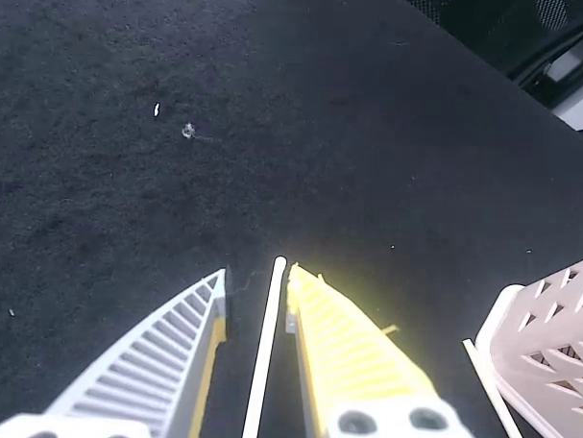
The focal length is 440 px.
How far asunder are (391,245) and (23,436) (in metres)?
0.20

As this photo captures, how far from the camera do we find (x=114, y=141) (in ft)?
0.69

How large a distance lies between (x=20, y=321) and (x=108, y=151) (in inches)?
3.37

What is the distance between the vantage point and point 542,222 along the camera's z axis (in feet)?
1.01

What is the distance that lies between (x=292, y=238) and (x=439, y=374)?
9.9cm

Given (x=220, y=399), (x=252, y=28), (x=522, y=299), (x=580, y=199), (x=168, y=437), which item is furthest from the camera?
(x=580, y=199)

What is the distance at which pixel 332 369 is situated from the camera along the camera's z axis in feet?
0.31

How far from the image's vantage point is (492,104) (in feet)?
1.14

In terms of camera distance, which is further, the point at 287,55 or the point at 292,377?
the point at 287,55

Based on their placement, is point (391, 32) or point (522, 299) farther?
point (391, 32)

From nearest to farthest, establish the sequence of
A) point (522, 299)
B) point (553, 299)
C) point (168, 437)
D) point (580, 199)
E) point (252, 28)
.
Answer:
1. point (168, 437)
2. point (553, 299)
3. point (522, 299)
4. point (252, 28)
5. point (580, 199)

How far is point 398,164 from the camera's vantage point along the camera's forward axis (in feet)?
0.93

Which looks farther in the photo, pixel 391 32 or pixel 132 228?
pixel 391 32

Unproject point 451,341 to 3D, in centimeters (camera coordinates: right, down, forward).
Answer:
(8.4, 6.4, 23.4)

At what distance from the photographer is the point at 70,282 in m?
0.18

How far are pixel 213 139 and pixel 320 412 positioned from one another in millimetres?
180

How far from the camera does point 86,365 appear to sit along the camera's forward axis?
16.5 cm

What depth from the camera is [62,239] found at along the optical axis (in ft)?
0.60

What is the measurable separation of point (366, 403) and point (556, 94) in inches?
31.03

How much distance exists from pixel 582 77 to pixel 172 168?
703 mm

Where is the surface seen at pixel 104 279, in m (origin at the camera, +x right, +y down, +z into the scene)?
(-0.079, 0.026, 0.181)

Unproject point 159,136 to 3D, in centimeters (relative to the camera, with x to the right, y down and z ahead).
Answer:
(-6.8, -4.2, 22.3)

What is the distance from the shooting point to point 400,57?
0.33m
